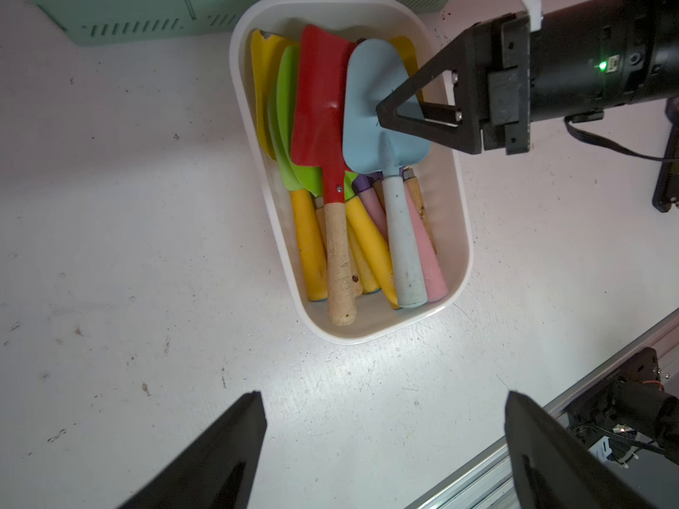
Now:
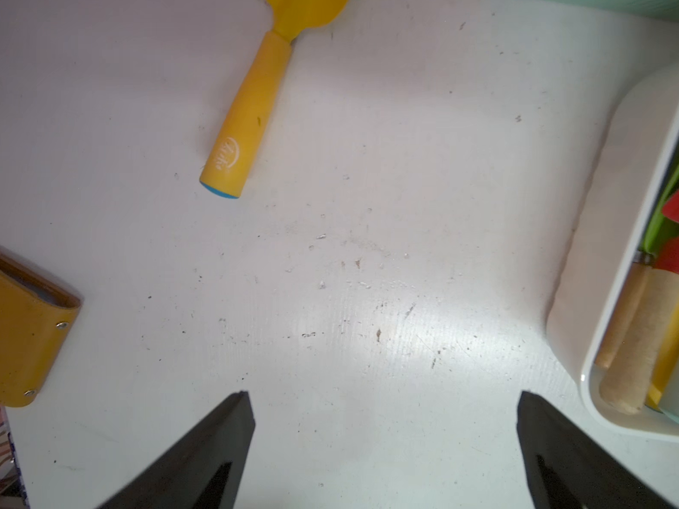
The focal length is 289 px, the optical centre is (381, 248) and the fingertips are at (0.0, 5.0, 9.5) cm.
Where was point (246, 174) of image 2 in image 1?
out of view
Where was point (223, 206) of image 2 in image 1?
out of view
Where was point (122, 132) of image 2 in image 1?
out of view
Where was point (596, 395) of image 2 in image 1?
[326, 324]
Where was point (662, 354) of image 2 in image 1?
[380, 268]
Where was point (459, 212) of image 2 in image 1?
[165, 235]
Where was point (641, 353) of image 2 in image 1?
[333, 273]
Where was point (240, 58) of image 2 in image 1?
out of view
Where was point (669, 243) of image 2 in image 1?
[323, 184]
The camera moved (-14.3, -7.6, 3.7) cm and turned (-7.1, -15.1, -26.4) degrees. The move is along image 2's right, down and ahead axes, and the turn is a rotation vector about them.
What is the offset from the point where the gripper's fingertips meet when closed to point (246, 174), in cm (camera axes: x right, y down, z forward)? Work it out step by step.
Same point in image 1: out of view, so can't triangulate
Estimated depth: about 19.3 cm
Right of the camera: about -9.1 cm
Down from the camera: about -4.6 cm
Offset = (right, down, depth) - fingertips = (-9.1, -4.6, 19.3) - (0.0, 5.0, 9.5) = (-9.1, -9.6, 9.8) cm
Between the fingers? no
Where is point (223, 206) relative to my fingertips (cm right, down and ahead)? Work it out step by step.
Same point in image 1: out of view, so can't triangulate
Estimated depth: about 21.9 cm
Right of the camera: about -12.0 cm
Down from the camera: about -2.9 cm
Offset = (right, down, depth) - fingertips = (-12.0, -2.9, 21.9) - (0.0, 5.0, 9.5) = (-12.0, -7.9, 12.4) cm
Between the fingers? no
